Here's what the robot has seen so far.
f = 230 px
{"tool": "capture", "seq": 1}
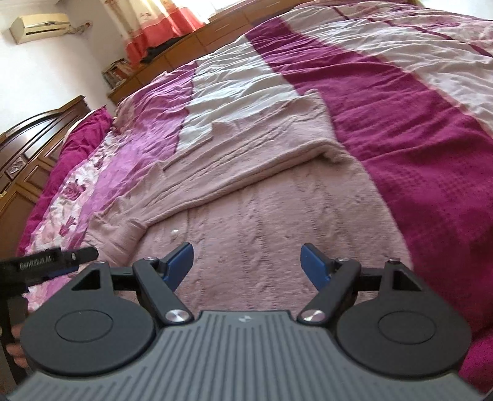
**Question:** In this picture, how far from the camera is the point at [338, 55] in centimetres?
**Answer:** Around 42.6 centimeters.

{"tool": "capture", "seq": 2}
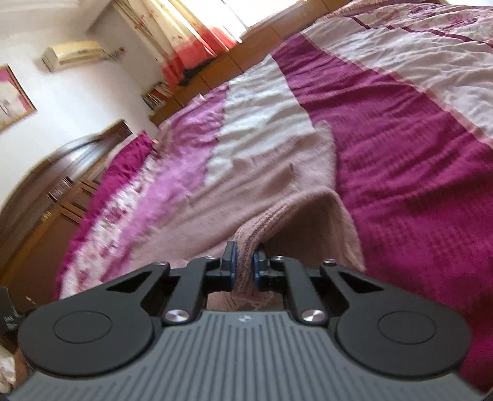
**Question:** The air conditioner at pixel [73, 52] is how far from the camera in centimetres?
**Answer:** Around 152.8 centimeters.

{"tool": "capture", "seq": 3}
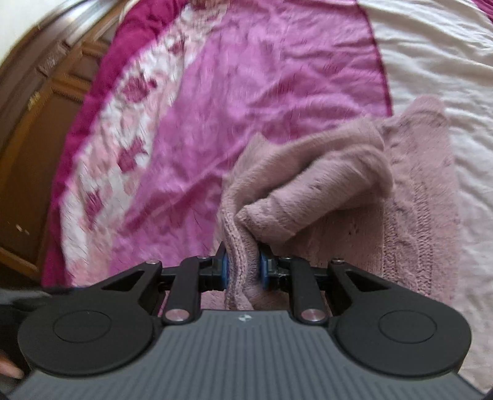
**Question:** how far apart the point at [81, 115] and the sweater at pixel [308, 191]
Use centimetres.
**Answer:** Around 69.3 centimeters.

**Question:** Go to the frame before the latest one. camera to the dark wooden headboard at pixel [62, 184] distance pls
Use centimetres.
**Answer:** Around 119.8 centimeters.

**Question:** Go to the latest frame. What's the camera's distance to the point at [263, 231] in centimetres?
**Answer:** Around 11.7 centimeters.

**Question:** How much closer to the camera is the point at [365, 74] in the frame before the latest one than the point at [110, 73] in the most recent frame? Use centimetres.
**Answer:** 16.4 centimeters.

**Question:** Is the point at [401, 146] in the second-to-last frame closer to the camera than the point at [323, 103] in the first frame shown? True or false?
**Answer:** True.

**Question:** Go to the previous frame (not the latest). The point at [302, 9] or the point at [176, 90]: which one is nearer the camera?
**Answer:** The point at [302, 9].

